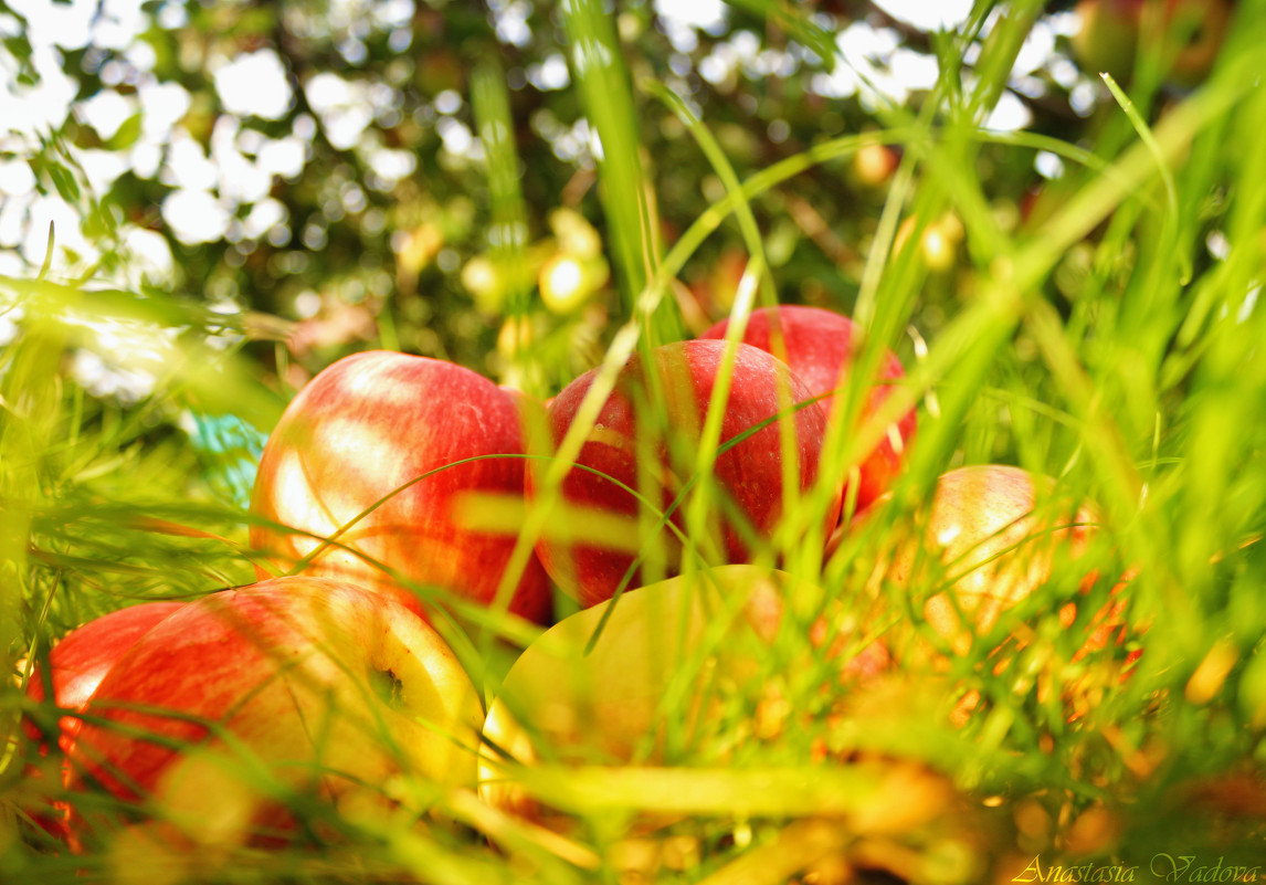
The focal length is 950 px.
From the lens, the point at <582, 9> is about 11.5 cm away.
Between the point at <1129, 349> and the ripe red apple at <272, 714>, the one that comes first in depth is the point at <1129, 349>.
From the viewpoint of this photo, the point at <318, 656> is 18.2 cm away.
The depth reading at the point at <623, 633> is 18.0 cm.
